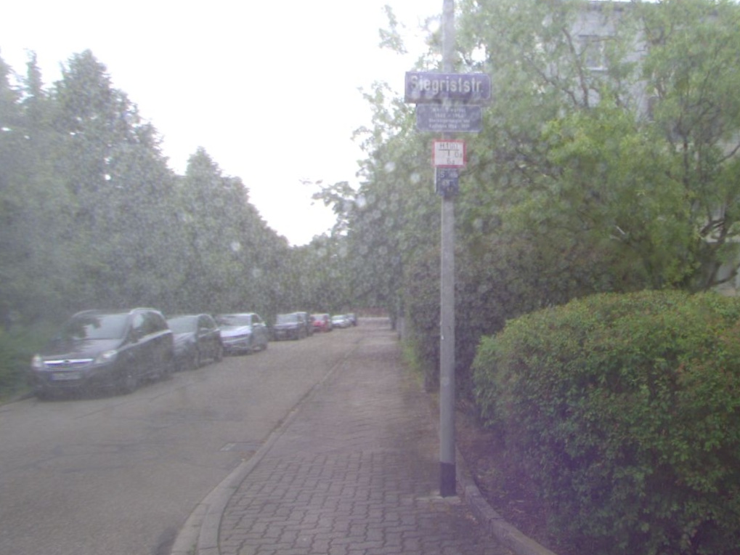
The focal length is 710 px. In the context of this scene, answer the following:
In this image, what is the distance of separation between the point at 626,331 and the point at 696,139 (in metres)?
6.33

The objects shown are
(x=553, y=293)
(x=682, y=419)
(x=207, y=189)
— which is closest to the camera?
(x=682, y=419)

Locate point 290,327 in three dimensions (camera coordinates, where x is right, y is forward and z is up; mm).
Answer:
(-4222, 38519, -2642)

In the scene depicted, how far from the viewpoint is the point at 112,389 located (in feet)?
47.8

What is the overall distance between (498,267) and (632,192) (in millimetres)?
1604

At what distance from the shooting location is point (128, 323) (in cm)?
1458

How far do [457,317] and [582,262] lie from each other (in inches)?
57.6

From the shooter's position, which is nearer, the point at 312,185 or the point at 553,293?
the point at 553,293

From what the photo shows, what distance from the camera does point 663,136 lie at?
6.98 metres

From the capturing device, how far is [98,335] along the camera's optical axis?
15522 millimetres

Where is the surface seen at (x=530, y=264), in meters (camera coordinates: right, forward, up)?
(1.43, 6.24, 0.11)

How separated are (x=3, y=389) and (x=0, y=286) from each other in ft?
13.0

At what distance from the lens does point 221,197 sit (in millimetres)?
41580

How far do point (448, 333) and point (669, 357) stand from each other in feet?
9.48

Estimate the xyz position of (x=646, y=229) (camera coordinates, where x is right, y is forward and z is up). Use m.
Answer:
(3.57, 9.02, 0.59)

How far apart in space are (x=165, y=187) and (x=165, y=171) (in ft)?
2.57

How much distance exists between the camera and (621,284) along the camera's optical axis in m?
6.41

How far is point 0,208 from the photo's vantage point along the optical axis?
16516mm

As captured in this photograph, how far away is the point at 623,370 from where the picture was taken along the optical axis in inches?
131

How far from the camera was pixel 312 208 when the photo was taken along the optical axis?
22625 mm

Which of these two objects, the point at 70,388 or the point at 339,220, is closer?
the point at 70,388

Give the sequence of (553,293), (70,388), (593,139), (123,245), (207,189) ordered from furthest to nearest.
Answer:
(207,189) > (123,245) > (70,388) > (593,139) > (553,293)

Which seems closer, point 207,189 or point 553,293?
point 553,293
